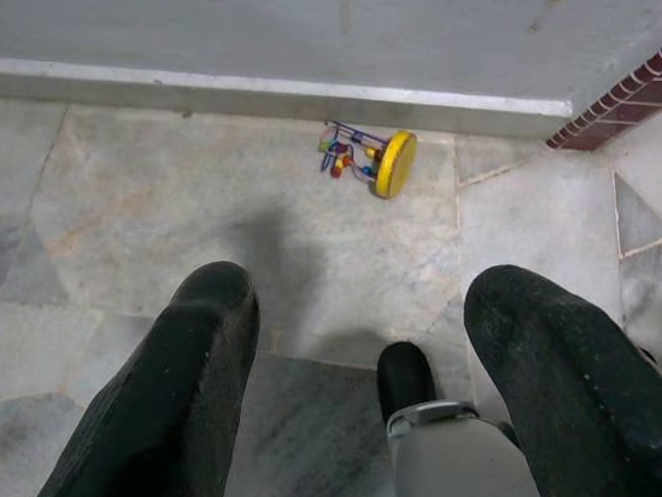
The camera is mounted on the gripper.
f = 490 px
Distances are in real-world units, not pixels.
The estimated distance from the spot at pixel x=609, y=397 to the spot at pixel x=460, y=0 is 43.1 cm.
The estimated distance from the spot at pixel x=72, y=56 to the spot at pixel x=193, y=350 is 64.6 cm.
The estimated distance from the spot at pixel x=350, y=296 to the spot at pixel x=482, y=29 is 35.1 cm.
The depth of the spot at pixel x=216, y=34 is 50.9 cm.
